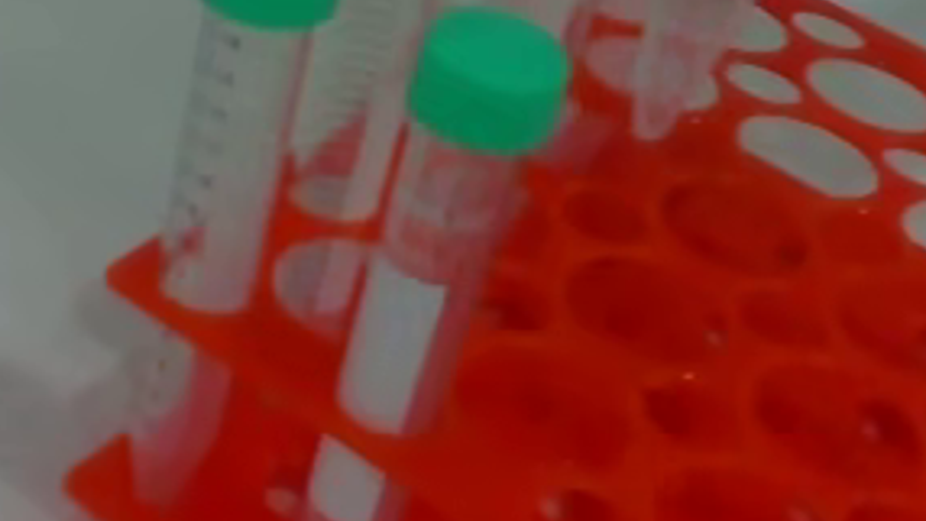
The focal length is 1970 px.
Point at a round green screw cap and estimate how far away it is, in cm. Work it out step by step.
Position in the image: (490, 69)
Opposite edges: (420, 64), (561, 99)
Size in pixels = √((561 − 420)² + (99 − 64)²) = 145 px
Real size ≈ 1.9 cm
Depth = focal length × real size / size in pixels = 1970 × 1.9 / 145 = 25.8 cm
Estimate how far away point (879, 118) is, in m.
0.45
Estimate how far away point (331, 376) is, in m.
0.29
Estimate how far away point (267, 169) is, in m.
0.29
